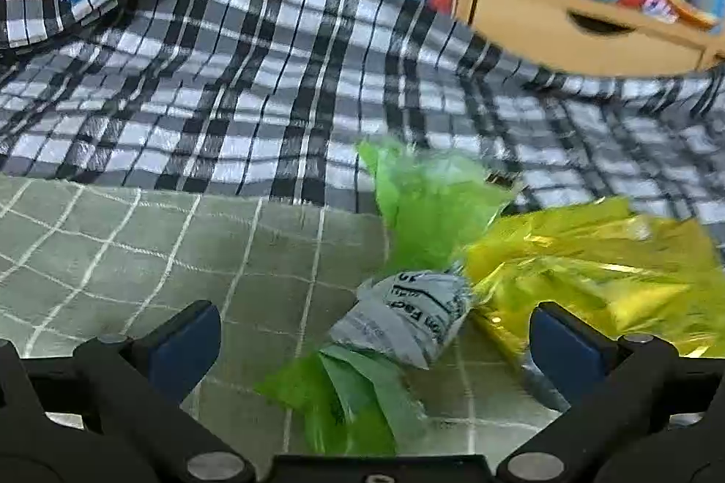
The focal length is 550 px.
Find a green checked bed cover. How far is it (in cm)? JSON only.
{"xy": [17, 257], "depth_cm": 19.1}
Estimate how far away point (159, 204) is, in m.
0.242
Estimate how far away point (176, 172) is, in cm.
27.4
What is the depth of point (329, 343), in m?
0.154
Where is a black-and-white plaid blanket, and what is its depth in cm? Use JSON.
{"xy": [251, 81], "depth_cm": 37.4}
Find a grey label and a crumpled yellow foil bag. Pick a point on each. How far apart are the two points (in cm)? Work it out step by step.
Grey label: at (398, 323), depth ≈ 15.8 cm
Crumpled yellow foil bag: at (595, 271), depth ≈ 18.9 cm
Gap in the image plane ≈ 7.5 cm
Depth gap = 18.9 - 15.8 = 3.1 cm
Total distance = √(gap in the image plane² + depth gap²) = √(7.5² + 3.1²) = 8.1 cm
